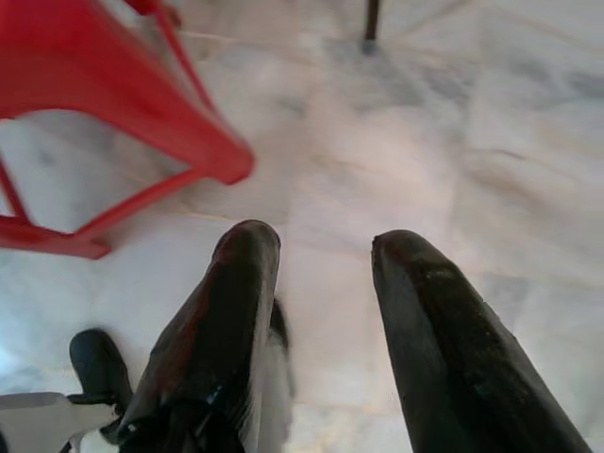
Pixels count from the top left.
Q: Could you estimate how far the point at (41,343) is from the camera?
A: 63.2 cm
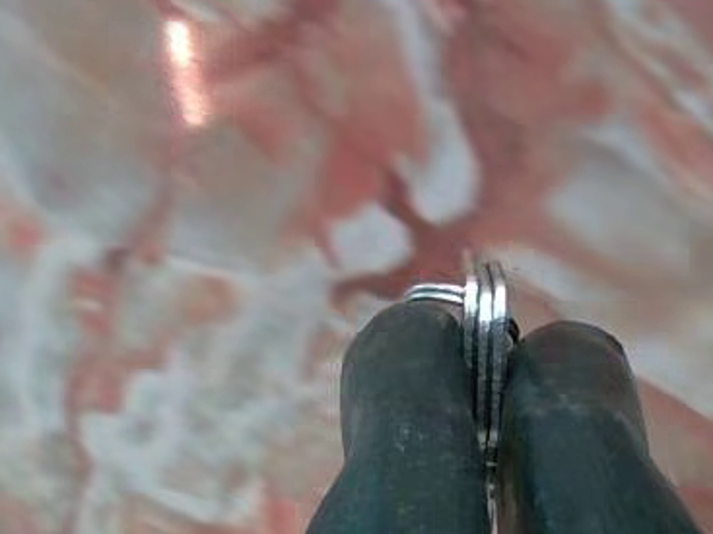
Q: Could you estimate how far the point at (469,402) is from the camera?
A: 8.3 cm
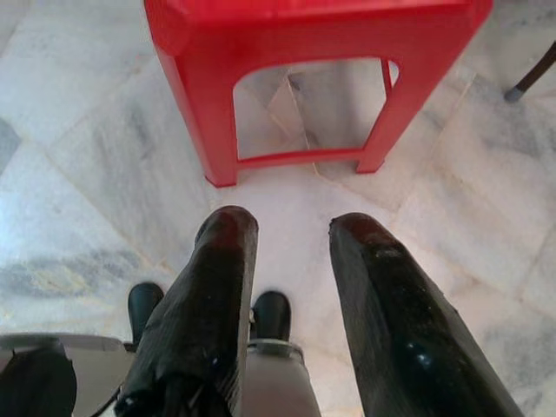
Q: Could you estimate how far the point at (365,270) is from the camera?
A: 7.2 cm
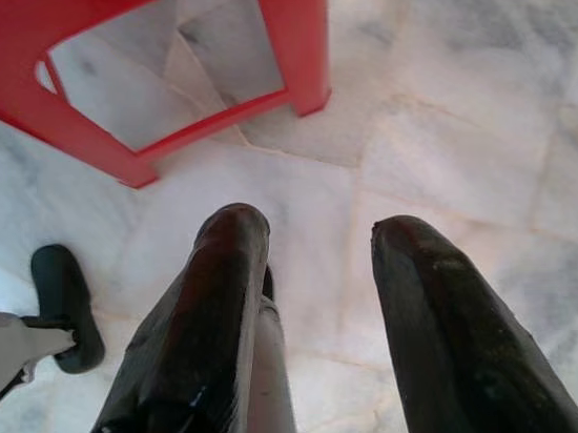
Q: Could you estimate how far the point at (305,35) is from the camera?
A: 36.7 cm
